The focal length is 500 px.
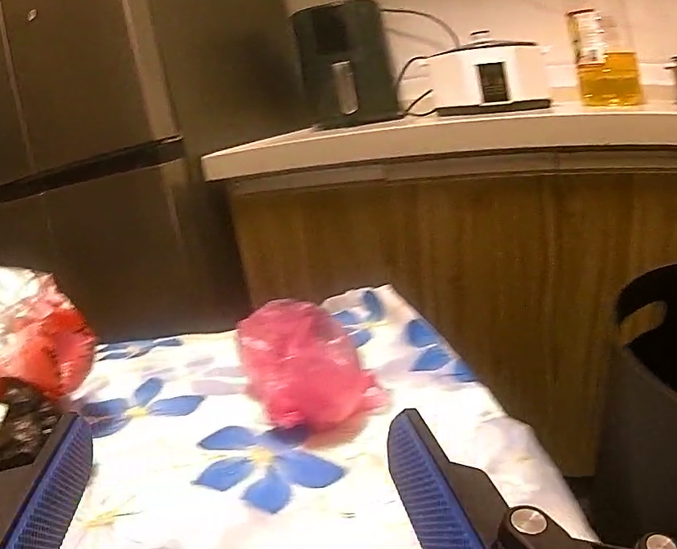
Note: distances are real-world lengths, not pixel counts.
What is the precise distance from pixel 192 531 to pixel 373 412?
0.512 ft

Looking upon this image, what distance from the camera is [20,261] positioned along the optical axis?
1074 mm

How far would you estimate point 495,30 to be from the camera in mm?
1154

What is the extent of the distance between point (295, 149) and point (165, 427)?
2.055 feet

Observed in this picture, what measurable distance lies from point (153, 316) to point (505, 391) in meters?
0.703

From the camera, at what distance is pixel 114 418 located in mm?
348

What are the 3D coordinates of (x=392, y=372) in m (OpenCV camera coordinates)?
(0.045, 0.077, 0.397)

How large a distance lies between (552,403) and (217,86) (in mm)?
910

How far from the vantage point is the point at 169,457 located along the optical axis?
29.6 centimetres

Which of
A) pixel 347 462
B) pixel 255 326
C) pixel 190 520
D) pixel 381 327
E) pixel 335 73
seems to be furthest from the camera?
pixel 335 73

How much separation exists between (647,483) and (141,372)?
15.85 inches

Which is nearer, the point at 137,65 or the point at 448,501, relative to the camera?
the point at 448,501

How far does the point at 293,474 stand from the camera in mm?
283

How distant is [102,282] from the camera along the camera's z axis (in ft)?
3.207

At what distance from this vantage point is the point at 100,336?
3.409ft

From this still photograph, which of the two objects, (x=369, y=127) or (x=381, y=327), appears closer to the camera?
(x=381, y=327)

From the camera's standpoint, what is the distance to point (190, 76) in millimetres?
896

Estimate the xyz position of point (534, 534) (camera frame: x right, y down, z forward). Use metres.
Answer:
(0.034, 0.042, 0.072)

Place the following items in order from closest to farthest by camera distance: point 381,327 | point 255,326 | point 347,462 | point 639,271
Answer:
point 347,462 < point 255,326 < point 381,327 < point 639,271

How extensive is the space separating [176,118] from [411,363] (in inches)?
26.79

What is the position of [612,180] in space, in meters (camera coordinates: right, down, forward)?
(0.442, -0.149, 0.710)

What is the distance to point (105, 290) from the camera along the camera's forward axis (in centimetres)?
98.2

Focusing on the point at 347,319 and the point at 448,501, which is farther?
the point at 347,319
